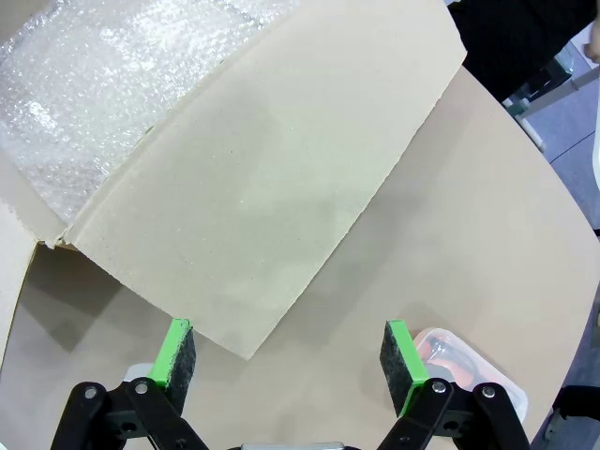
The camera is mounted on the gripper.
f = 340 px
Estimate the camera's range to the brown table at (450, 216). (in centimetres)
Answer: About 28.7 centimetres
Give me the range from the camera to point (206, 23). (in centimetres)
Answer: About 25.1 centimetres
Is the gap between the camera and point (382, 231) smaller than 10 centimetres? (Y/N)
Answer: N
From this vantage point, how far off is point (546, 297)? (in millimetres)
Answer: About 309 millimetres
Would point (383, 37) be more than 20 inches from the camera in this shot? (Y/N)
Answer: N
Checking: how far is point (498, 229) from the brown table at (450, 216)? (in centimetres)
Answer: About 6.4 centimetres
